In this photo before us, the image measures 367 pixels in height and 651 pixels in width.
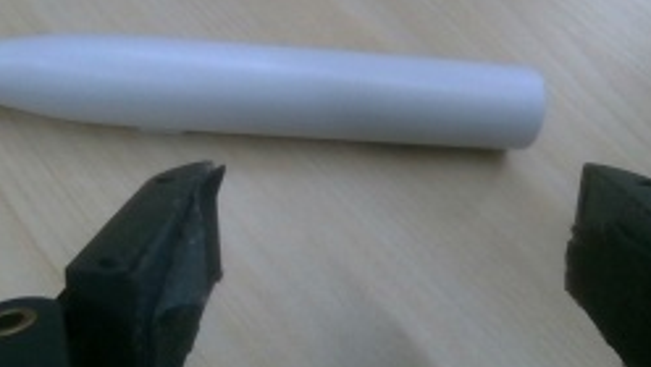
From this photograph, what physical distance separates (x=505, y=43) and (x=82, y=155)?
144 millimetres

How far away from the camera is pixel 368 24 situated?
0.193 m

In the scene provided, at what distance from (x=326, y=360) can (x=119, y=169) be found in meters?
0.076

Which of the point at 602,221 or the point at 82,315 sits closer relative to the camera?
the point at 82,315

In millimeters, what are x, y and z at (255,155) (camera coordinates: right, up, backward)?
(-20, 8, -166)

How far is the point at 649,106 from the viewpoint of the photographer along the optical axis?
0.197 meters

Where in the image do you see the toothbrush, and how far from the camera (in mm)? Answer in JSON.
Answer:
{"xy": [245, 90], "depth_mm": 153}

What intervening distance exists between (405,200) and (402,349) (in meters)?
0.043

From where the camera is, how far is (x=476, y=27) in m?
0.201

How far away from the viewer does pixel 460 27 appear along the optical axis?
0.199 metres

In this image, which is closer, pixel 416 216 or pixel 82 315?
pixel 82 315

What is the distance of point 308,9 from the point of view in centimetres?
19.2

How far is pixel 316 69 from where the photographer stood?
155 mm

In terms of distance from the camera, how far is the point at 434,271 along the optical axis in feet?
0.525

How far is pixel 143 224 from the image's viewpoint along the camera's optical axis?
0.078 metres

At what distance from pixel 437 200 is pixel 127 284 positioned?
0.117m

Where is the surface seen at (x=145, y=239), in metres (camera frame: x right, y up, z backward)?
(-0.023, -0.007, -0.073)
